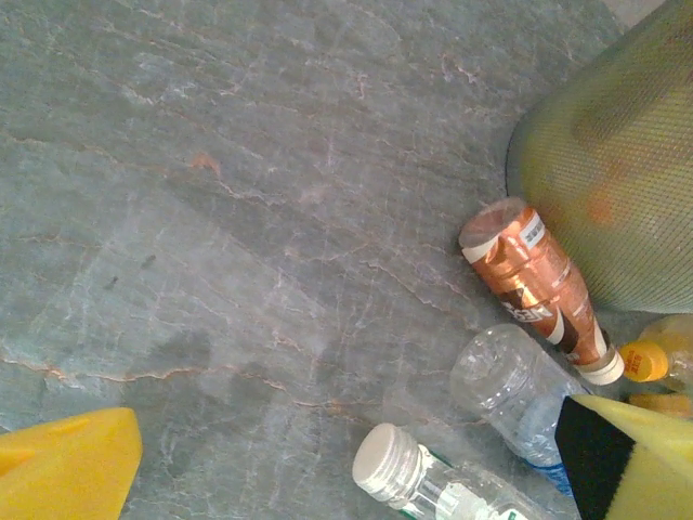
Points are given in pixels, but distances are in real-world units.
distance from the spot at pixel 351,314 to the spot at pixel 164,275 is roughly 123 millimetres
The distance between the lens and the spot at pixel 480,322 is 327 millimetres.
From the lens, the spot at pixel 181,104 is about 282 millimetres away.
Between the spot at pixel 106,37 and the spot at pixel 327,356, the distance is 253 millimetres.
In this image, the depth of the spot at pixel 106,37 is roughly 273 millimetres.
The spot at pixel 164,275 is at a depth of 257 millimetres.
From the camera's viewpoint, the farther of the spot at pixel 564,365 and the spot at pixel 351,314 is the spot at pixel 564,365.
